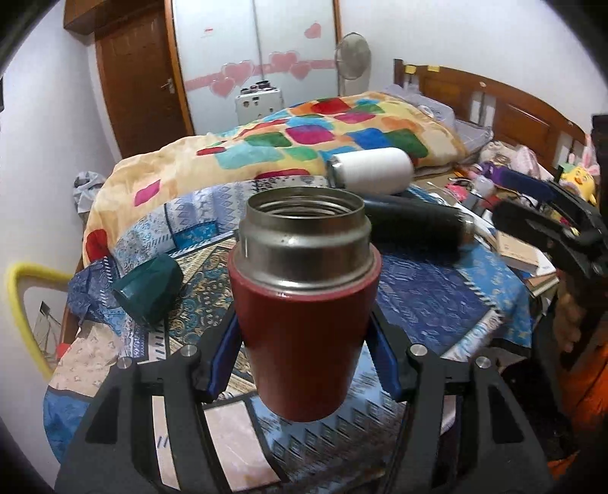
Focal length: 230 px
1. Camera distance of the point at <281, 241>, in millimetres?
Maybe 72 mm.
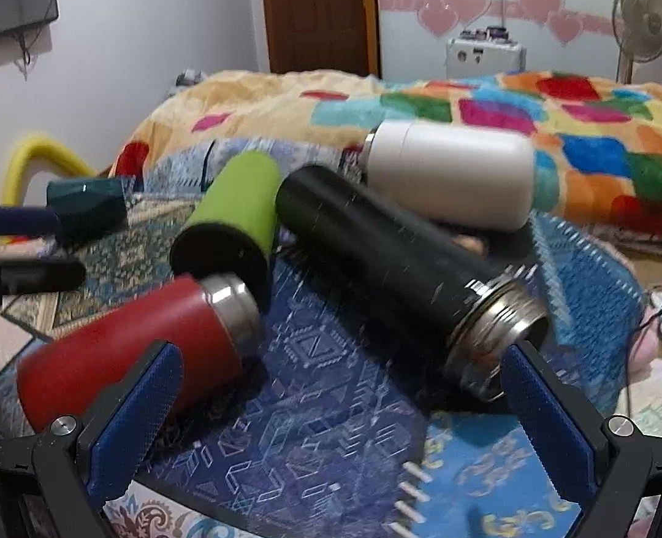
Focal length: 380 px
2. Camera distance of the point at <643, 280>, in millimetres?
Maybe 473 mm.
